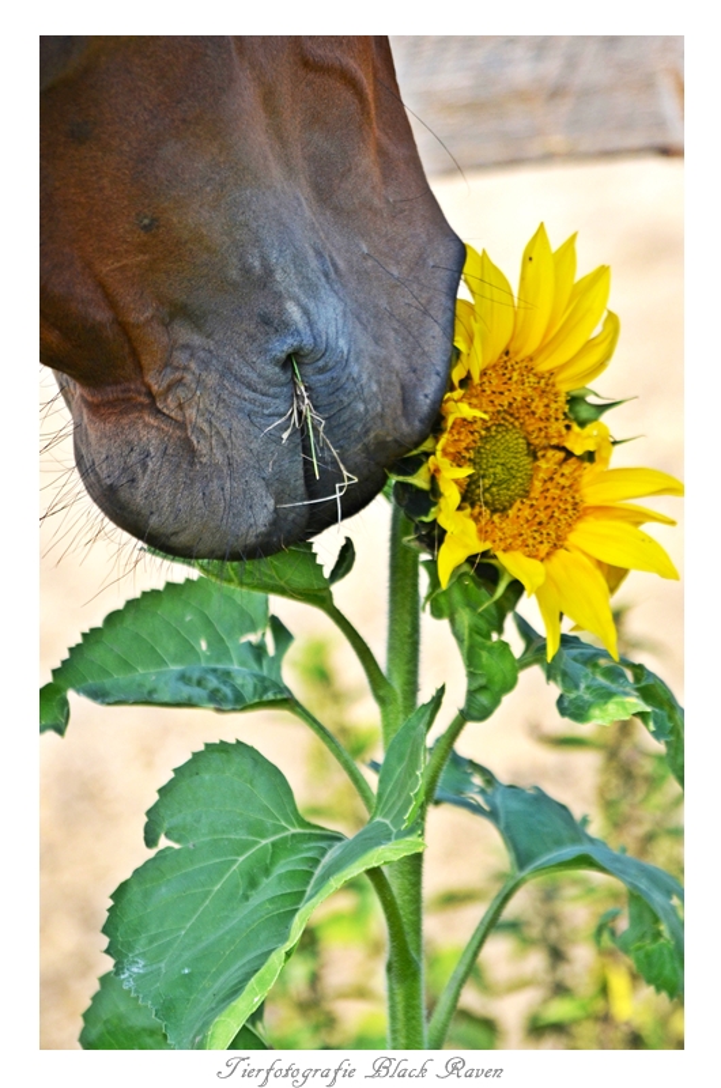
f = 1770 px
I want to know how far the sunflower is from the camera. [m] Around 0.779 m.
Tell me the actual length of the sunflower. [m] Around 0.190 m long.
